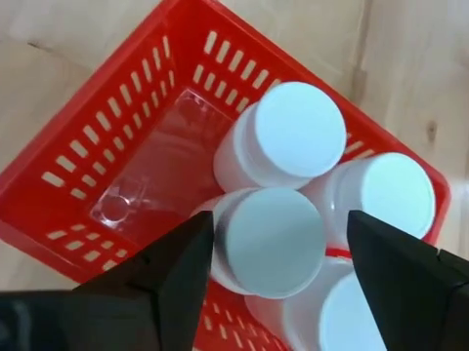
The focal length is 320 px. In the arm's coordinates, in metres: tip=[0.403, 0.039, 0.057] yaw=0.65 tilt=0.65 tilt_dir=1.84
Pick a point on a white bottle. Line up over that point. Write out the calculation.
White bottle: pixel (282, 144)
Spot straight below the gripper: (243, 236)
Error right in the picture ≈ -0.003 m
Error up in the picture ≈ 0.029 m
Picture right, in the arm's axes = (cos(yaw), sin(yaw)) = (cos(0.65), sin(0.65)) = (0.796, 0.605)
Picture up, in the arm's axes = (-sin(yaw), cos(yaw)) = (-0.605, 0.796)
Move = error right × picture right + error up × picture up = -0.003 × (0.796, 0.605) + 0.029 × (-0.605, 0.796) = (-0.020, 0.021) m
New position = tip + move = (0.403, 0.039) + (-0.020, 0.021) = (0.383, 0.060) m
Length of the move = √((-0.020)² + 0.021²) = 0.029 m
Lined up to begin with (within 0.02 m)? 0.029 ≥ 0.02, so no
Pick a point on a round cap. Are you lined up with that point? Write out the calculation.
Round cap: pixel (300, 130)
Spot straight below the gripper: (243, 236)
Error right in the picture ≈ 0.004 m
Error up in the picture ≈ 0.035 m
Picture right, in the arm's axes = (cos(yaw), sin(yaw)) = (cos(0.65), sin(0.65)) = (0.796, 0.605)
Picture up, in the arm's axes = (-sin(yaw), cos(yaw)) = (-0.605, 0.796)
Move = error right × picture right + error up × picture up = 0.004 × (0.796, 0.605) + 0.035 × (-0.605, 0.796) = (-0.018, 0.030) m
New position = tip + move = (0.403, 0.039) + (-0.018, 0.030) = (0.385, 0.069) m
Length of the move = √((-0.018)² + 0.030²) = 0.035 m
Lined up (within 0.02 m)? 0.035 ≥ 0.02, so no
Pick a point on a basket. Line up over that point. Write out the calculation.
Basket: pixel (108, 178)
Spot straight below the gripper: (243, 236)
Error right in the picture ≈ -0.068 m
Error up in the picture ≈ 0.025 m
Picture right, in the arm's axes = (cos(yaw), sin(yaw)) = (cos(0.65), sin(0.65)) = (0.796, 0.605)
Picture up, in the arm's axes = (-sin(yaw), cos(yaw)) = (-0.605, 0.796)
Move = error right × picture right + error up × picture up = -0.068 × (0.796, 0.605) + 0.025 × (-0.605, 0.796) = (-0.069, -0.021) m
New position = tip + move = (0.403, 0.039) + (-0.069, -0.021) = (0.334, 0.018) m
Length of the move = √((-0.069)² + (-0.021)²) = 0.072 m
Lined up to begin with (within 0.02 m)? 0.072 ≥ 0.02, so no
